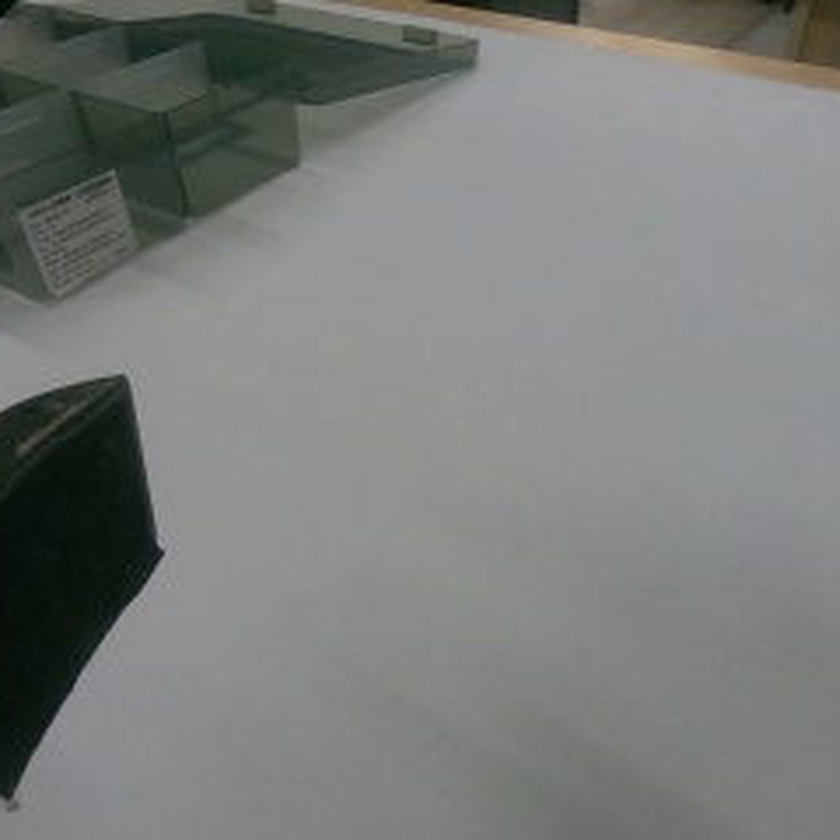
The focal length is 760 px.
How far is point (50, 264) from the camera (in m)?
0.232
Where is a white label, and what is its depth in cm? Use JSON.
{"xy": [78, 222], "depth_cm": 23.5}
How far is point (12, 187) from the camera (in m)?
0.216
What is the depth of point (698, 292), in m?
0.245
